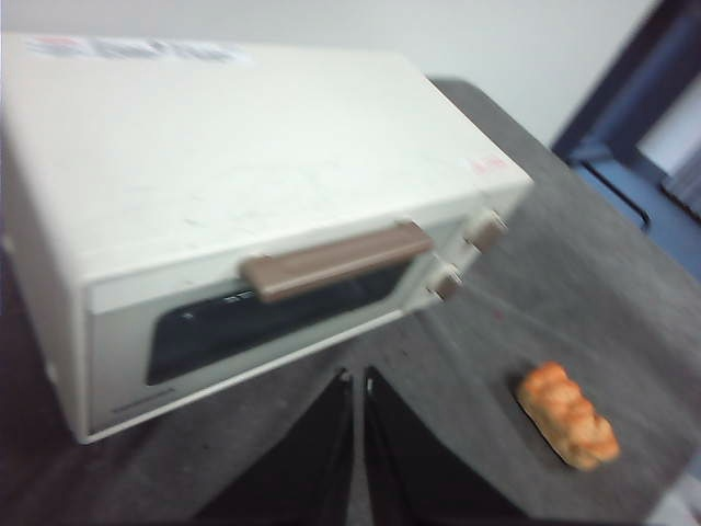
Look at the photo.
<question>does the oven fall within 40 centimetres of gripper tips
Reply YES or NO.</question>
<answer>YES</answer>
<question>does the bread fall within 70 centimetres of gripper tips
Reply YES or NO.</question>
<answer>YES</answer>
